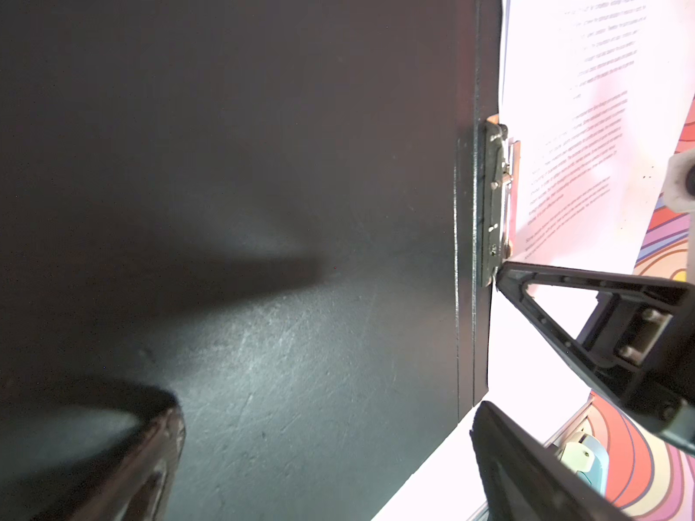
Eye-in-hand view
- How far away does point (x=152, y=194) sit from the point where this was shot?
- 7.3 cm.
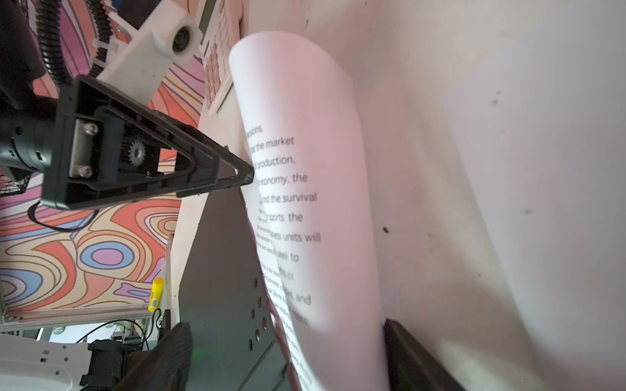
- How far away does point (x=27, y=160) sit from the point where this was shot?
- 16.7 cm.
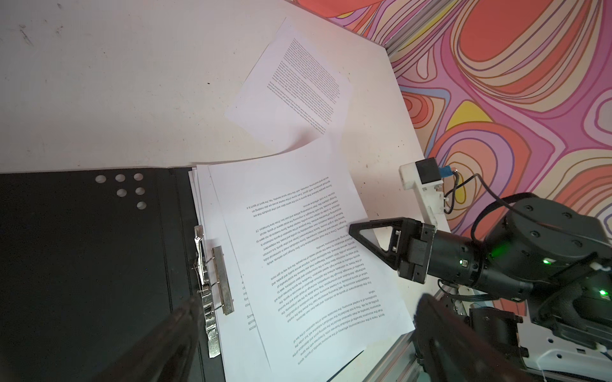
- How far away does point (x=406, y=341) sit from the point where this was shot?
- 41.3 cm.
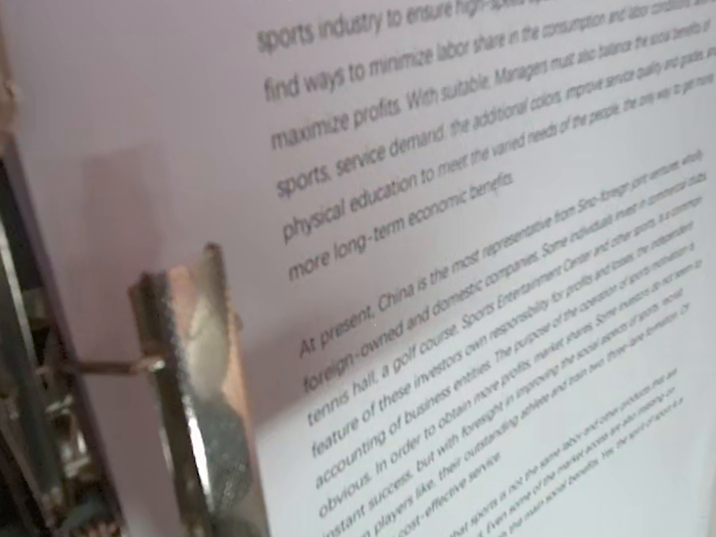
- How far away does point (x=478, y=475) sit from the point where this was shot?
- 15.9 cm.
